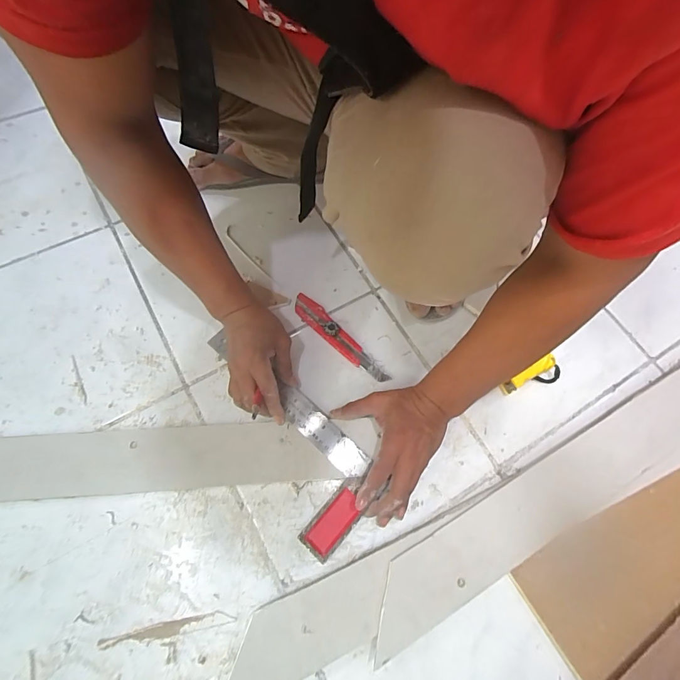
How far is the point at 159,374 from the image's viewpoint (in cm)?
50.2

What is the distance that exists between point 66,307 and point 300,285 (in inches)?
12.75

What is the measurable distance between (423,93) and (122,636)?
557mm

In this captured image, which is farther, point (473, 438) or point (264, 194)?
point (264, 194)

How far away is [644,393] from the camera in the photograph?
50.0 centimetres

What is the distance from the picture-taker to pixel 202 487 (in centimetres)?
45.2

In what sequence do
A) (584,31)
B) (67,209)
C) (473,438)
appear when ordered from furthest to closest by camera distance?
(67,209), (473,438), (584,31)

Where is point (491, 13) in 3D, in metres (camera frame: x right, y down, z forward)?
(0.067, -0.145, 0.168)

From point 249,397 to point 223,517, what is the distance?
0.14m

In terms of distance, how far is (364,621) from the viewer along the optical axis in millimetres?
391

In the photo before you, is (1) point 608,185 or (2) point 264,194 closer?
(1) point 608,185

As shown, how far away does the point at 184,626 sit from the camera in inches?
15.79

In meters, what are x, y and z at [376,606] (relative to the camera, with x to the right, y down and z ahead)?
(0.038, 0.279, 0.396)

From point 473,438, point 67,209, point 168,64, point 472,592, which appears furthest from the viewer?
point 67,209

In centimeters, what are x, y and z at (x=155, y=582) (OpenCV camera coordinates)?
(-20.3, 26.6, 41.5)

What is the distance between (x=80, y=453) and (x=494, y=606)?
519mm

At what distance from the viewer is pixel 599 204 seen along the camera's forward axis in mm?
260

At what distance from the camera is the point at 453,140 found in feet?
0.66

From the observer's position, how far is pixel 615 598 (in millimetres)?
426

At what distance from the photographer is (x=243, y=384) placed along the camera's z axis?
44.7 cm

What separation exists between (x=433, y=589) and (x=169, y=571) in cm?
28.7

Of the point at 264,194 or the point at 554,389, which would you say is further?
the point at 264,194

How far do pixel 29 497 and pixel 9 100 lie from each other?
67.5 centimetres
